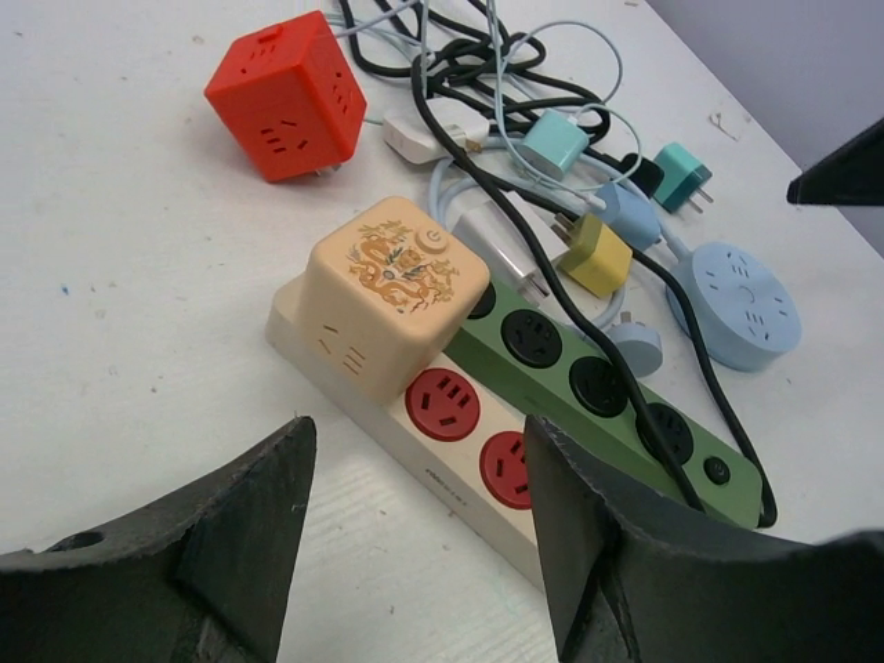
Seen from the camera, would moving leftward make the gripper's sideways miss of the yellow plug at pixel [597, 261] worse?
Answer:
yes
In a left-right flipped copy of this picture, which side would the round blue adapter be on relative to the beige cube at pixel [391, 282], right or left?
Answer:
left
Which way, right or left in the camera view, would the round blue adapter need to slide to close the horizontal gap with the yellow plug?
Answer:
left
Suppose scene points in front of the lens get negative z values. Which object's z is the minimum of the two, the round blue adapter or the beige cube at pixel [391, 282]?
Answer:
the round blue adapter
